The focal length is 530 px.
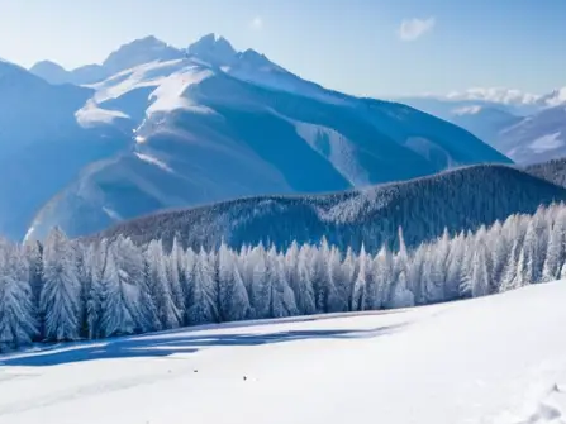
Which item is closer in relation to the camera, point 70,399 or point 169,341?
point 70,399

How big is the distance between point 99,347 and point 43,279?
16905mm

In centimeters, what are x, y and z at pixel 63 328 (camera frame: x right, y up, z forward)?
(-2061, -1094, 5150)

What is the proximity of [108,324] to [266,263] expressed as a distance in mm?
25101

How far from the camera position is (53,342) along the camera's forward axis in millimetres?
50666

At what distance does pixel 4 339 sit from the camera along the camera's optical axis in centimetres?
4777

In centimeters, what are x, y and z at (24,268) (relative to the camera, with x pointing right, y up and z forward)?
(-2513, -550, 5315)

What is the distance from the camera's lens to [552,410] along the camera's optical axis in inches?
370

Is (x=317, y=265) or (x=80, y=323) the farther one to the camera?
(x=317, y=265)

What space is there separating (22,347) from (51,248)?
10.2 metres

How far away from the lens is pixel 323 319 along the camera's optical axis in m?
50.2

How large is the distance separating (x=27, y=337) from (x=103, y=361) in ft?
68.2

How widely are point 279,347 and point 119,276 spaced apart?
2814cm

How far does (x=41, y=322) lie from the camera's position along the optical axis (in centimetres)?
5279

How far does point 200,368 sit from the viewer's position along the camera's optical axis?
28.1 m

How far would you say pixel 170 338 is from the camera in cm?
4343

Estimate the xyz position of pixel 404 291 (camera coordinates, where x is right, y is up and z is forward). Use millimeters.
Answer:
(18344, -11943, 79716)

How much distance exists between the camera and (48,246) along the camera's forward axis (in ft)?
179

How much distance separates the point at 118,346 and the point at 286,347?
15.3m

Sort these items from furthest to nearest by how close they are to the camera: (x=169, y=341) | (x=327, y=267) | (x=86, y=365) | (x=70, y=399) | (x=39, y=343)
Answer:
(x=327, y=267), (x=39, y=343), (x=169, y=341), (x=86, y=365), (x=70, y=399)

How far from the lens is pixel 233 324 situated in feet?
173

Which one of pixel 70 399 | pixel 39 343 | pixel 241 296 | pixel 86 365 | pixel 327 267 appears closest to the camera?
pixel 70 399

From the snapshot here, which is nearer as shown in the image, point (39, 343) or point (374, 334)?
point (374, 334)
